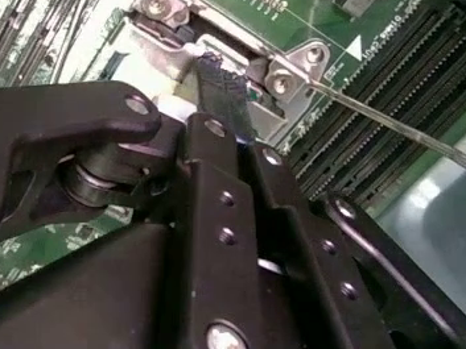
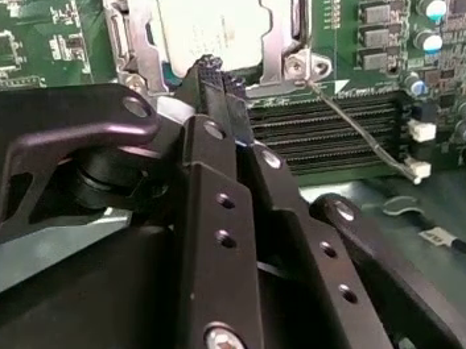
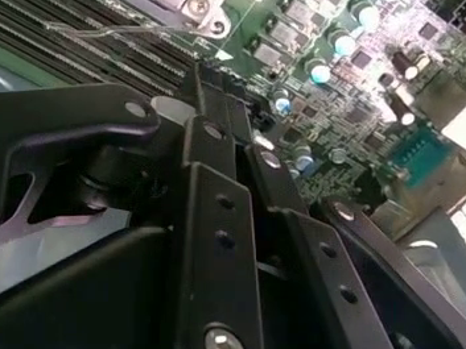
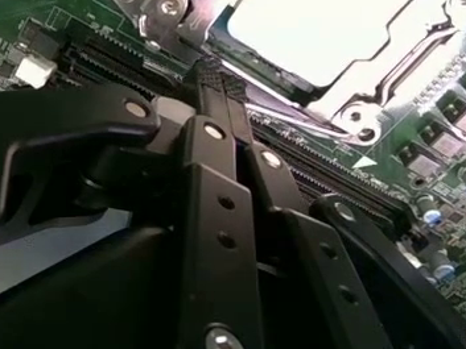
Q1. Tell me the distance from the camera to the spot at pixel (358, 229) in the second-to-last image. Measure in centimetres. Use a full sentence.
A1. Seen from the camera, the spot at pixel (358, 229) in the second-to-last image lies at a depth of 11.8cm.

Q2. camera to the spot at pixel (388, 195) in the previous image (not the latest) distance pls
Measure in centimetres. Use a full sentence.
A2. Looking through the camera, the spot at pixel (388, 195) in the previous image (not the latest) is about 24.1cm away.

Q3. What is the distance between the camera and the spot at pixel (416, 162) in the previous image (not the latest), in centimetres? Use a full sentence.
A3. Relative to the camera, the spot at pixel (416, 162) in the previous image (not the latest) sits at a depth of 24.6cm.

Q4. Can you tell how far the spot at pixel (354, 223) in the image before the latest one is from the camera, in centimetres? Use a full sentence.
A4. From where the picture was taken, the spot at pixel (354, 223) in the image before the latest one is about 12.0cm away.

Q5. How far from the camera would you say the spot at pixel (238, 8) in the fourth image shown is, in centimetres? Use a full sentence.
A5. Seen from the camera, the spot at pixel (238, 8) in the fourth image shown lies at a depth of 14.5cm.

